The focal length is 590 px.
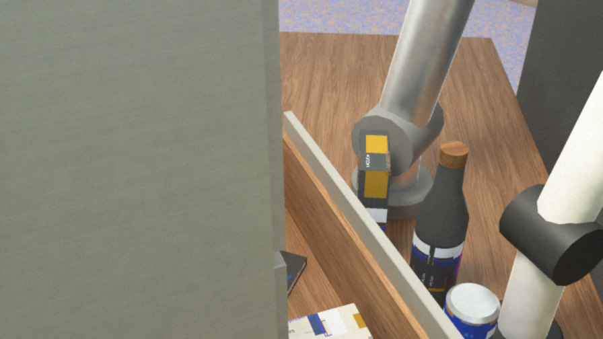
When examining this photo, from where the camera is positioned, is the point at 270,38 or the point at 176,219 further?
the point at 176,219

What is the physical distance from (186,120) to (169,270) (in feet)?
0.285

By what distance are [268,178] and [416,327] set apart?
32.7 cm

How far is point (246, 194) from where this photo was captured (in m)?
0.290

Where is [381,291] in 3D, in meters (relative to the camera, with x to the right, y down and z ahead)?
(0.083, 0.126, 0.608)

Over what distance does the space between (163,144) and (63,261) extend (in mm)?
75

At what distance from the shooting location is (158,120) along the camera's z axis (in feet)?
0.819

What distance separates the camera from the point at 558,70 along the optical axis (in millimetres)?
1223

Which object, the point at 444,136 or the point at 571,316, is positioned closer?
the point at 571,316

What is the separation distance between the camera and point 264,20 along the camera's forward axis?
25.6 cm

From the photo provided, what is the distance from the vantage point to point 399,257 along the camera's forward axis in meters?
0.588

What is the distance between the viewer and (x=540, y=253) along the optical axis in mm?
566

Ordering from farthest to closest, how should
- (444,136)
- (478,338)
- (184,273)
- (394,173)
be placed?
(444,136), (394,173), (478,338), (184,273)

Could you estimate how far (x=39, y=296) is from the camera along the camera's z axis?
0.910 feet

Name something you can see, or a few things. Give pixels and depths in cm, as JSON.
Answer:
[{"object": "bottle", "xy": [442, 224], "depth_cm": 66.0}]

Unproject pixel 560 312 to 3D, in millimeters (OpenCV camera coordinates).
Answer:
(327, 181, 742)

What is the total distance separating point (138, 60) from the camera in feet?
0.762

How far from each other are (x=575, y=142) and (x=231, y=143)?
38.9cm
